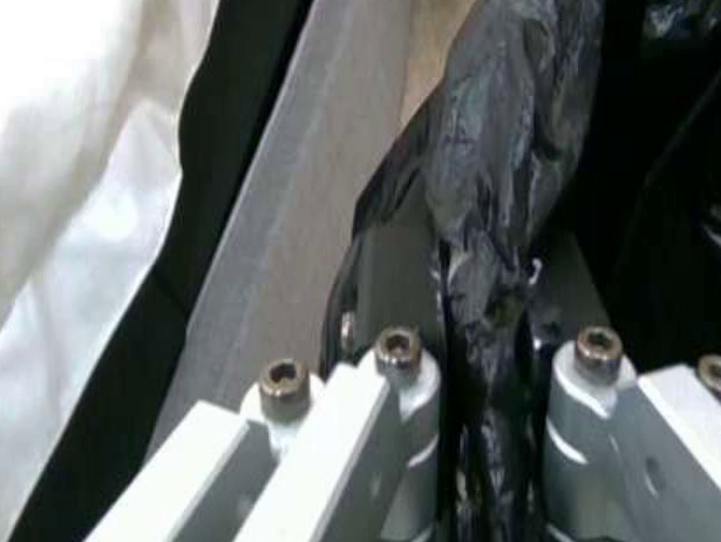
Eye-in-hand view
From the camera's point of view, is the point at <494, 162> or the point at <263, 0> farther away?

The point at <263, 0>, by depth.

As seen in the photo, which lies farther from the camera: the point at <109, 21> or the point at <333, 211>?

The point at <333, 211> is further.

I need to know: is the point at <371, 93> over 330 mm from the camera? (yes/no)

Yes.

How far is the point at <371, 93> located from the point at <109, 21>? No need to be exact.

I'd say 444 mm.

